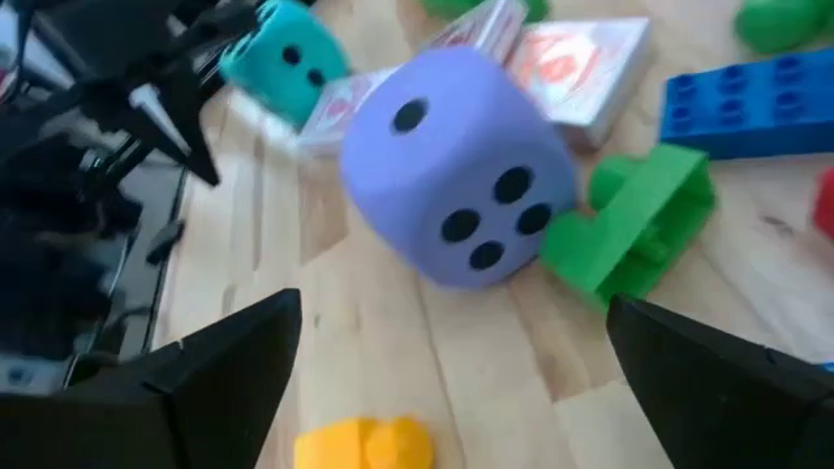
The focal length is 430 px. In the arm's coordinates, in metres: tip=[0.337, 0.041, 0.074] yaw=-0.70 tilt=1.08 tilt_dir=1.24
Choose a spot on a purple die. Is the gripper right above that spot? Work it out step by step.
Purple die: at (455, 170)
Spot straight below the gripper: (566, 385)
Offset right in the image ≈ -0.004 m
Offset up in the image ≈ 0.058 m
Image right, in the arm's axes = (cos(yaw), sin(yaw)) = (cos(-0.70), sin(-0.70)) = (0.765, -0.644)
Image up, in the arm's axes = (-sin(yaw), cos(yaw)) = (0.644, 0.765)
Move = offset right × image right + offset up × image up = -0.004 × (0.765, -0.644) + 0.058 × (0.644, 0.765) = (0.034, 0.047) m
Goal = tip + move = (0.337, 0.041) + (0.034, 0.047) = (0.371, 0.088) m
Length of the move = √(0.034² + 0.047²) = 0.058 m
Lined up (within 0.02 m)? 0.058 ≥ 0.02, so no
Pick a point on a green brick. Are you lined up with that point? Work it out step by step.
Green brick: at (640, 228)
Spot straight below the gripper: (566, 385)
Offset right in the image ≈ 0.045 m
Offset up in the image ≈ 0.040 m
Image right, in the arm's axes = (cos(yaw), sin(yaw)) = (cos(-0.70), sin(-0.70)) = (0.765, -0.644)
Image up, in the arm's axes = (-sin(yaw), cos(yaw)) = (0.644, 0.765)
Move = offset right × image right + offset up × image up = 0.045 × (0.765, -0.644) + 0.040 × (0.644, 0.765) = (0.060, 0.002) m
Goal = tip + move = (0.337, 0.041) + (0.060, 0.002) = (0.397, 0.043) m
Length of the move = √(0.060² + 0.002²) = 0.060 m
Lined up (within 0.02 m)? 0.060 ≥ 0.02, so no
